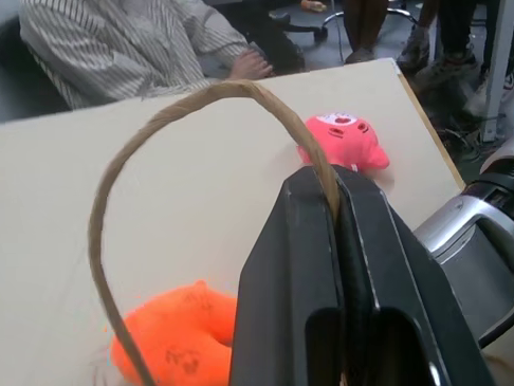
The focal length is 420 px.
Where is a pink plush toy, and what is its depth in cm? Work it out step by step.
Pixel: (347, 140)
Edges: (331, 114), (366, 169)
Span in the image = √((366 - 331)² + (169 - 114)²) = 65 px
Real span ≈ 7.1 cm
Depth = focal length × real span / span in the image = 420 × 7.1 / 65 = 45.9 cm
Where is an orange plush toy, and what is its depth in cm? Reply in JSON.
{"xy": [181, 330], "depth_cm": 30.0}
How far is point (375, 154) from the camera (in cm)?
44.5
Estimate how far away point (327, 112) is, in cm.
58.7
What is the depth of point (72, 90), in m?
0.96
